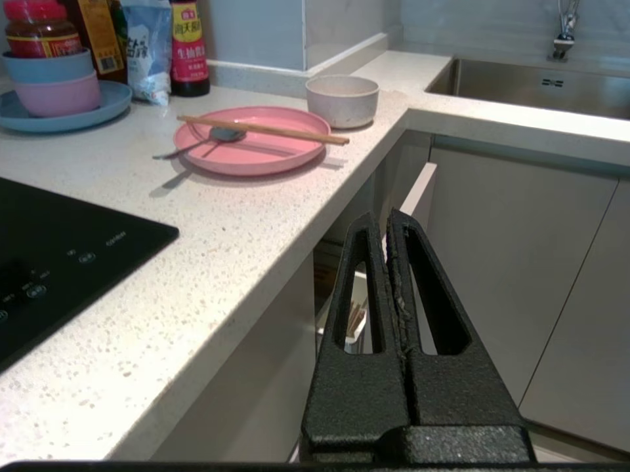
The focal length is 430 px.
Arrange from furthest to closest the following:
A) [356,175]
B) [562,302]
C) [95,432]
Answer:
1. [562,302]
2. [356,175]
3. [95,432]

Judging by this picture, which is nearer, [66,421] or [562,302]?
[66,421]

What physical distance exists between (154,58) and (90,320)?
532 mm

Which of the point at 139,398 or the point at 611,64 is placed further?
the point at 611,64

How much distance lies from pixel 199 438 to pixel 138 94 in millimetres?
588

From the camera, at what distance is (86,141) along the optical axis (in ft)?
2.016

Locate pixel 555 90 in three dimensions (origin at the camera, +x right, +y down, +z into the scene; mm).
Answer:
(605, -366, 1033)

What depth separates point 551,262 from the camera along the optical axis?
2.596ft

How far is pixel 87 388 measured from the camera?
28.4 centimetres

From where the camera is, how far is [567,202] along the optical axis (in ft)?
2.359

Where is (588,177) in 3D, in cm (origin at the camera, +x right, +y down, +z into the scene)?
(45.9, -9.7, 68.2)

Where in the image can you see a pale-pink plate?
(251,153)

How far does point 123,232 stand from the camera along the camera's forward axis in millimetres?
417

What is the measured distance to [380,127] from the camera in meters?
0.667

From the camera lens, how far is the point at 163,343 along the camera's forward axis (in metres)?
0.312

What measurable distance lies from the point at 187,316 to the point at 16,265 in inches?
6.60

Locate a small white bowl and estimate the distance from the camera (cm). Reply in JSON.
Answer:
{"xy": [342, 100], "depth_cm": 61.5}

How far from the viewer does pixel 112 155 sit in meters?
0.578

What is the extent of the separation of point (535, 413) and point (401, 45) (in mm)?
1033

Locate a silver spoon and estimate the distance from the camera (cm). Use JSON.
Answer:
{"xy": [197, 145], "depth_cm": 54.0}
